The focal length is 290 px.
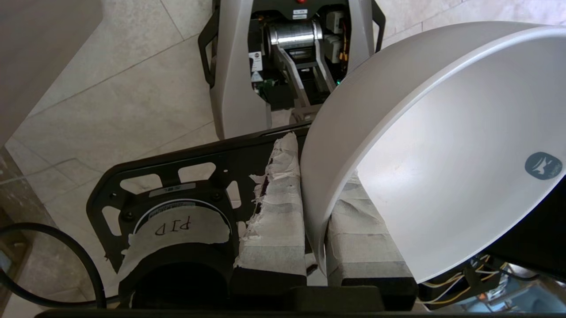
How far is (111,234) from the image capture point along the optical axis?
0.847ft

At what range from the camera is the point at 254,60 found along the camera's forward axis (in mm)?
889

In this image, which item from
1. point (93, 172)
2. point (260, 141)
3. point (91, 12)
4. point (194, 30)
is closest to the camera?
point (260, 141)

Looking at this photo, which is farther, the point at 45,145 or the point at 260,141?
the point at 45,145

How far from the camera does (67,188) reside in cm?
123.3

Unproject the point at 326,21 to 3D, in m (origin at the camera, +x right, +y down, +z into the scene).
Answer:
(0.136, -0.440, 0.890)

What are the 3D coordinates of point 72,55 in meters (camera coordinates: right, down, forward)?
(-0.461, -0.235, 0.624)

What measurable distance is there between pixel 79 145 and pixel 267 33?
0.860 m

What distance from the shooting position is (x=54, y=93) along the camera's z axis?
3.216 feet

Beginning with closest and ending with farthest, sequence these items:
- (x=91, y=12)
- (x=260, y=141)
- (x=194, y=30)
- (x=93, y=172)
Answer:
(x=260, y=141) < (x=91, y=12) < (x=194, y=30) < (x=93, y=172)

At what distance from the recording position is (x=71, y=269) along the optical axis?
151.5 centimetres

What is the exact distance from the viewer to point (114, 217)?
26.0 cm

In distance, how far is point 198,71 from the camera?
3.506 ft

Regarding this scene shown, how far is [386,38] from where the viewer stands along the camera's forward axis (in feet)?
3.740

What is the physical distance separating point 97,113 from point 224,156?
1036mm

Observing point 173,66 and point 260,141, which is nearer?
point 260,141

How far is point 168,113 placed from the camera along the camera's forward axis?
1.143 m

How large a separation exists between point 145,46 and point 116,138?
40.6 centimetres

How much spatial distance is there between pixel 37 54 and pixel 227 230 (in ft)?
1.609

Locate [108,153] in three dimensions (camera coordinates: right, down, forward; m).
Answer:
(-0.721, -0.037, 1.183)

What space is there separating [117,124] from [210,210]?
106.4cm

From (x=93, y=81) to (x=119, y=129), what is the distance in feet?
0.670
